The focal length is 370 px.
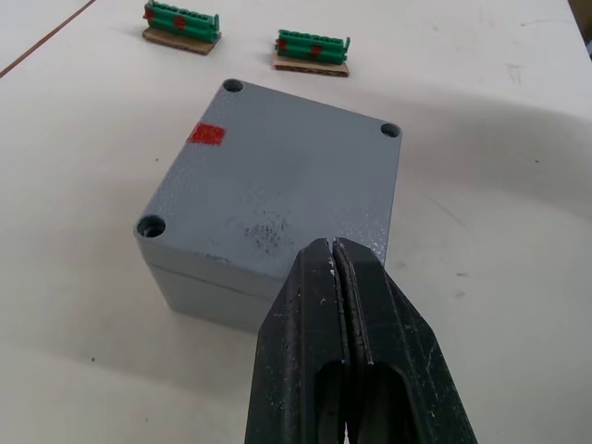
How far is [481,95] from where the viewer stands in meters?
0.262

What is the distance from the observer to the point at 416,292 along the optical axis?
0.536 feet

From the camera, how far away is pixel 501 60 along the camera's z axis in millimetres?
294

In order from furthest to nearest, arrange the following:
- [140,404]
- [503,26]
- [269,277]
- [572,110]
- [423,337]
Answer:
[503,26]
[572,110]
[140,404]
[269,277]
[423,337]

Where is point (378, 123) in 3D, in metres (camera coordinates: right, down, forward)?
(0.032, -0.037, 0.139)

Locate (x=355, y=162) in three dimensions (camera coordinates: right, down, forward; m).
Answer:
(0.021, -0.020, 0.126)

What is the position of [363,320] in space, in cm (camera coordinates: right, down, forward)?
(1.2, 1.7, 6.3)

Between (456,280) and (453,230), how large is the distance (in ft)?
0.095

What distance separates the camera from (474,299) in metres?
0.165

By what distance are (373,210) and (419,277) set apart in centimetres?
6.9

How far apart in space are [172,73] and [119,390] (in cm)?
18.4

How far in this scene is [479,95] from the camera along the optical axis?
0.261 m

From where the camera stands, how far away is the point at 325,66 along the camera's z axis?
246 mm

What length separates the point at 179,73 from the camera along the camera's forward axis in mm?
230

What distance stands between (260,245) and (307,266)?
26 mm

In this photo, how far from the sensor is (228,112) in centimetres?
13.2

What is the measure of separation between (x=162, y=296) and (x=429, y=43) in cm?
27.8

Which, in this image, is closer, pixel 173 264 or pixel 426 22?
pixel 173 264

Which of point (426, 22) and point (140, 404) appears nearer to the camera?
point (140, 404)

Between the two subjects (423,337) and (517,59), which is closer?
(423,337)

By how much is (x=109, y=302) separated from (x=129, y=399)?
3.8cm

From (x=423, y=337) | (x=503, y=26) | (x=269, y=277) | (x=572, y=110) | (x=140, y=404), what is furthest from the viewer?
(x=503, y=26)

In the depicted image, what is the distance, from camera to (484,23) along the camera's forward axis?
12.87 inches
